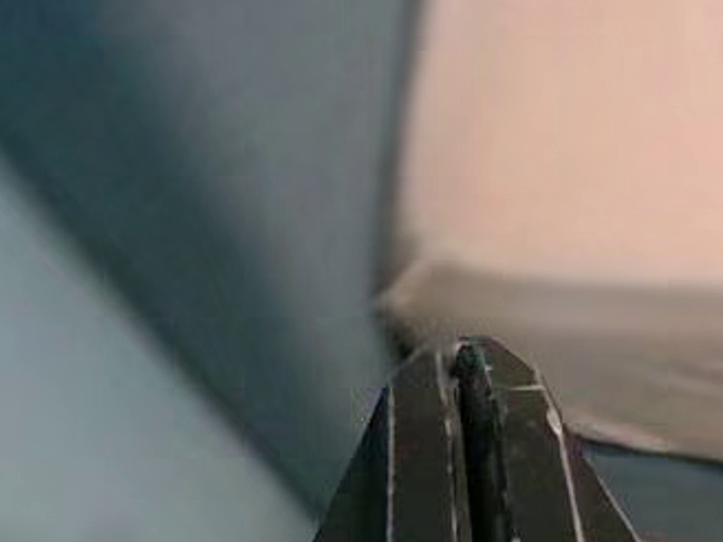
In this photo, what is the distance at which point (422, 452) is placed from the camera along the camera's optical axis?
81 mm

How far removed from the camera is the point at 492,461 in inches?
3.17

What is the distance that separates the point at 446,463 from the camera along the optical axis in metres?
0.080

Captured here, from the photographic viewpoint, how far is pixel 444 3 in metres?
0.520

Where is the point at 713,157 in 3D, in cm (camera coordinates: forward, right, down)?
(42.5, 17.1, -5.5)

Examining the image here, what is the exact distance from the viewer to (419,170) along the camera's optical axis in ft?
1.513

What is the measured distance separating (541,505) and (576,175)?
381 mm

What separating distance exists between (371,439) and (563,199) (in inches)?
14.40

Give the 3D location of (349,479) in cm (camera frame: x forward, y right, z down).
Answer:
(8.3, -0.1, 1.9)

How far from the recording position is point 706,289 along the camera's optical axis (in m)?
0.405

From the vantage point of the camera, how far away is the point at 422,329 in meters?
0.459

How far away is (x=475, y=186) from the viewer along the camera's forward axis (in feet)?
1.471

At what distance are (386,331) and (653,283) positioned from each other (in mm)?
141

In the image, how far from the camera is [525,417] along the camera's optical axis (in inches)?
3.30

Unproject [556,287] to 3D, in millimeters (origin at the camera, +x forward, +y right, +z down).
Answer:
(422, 94, 8)

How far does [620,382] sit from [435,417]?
39.4 cm

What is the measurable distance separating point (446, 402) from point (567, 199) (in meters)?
0.361

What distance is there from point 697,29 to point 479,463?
1.461 ft
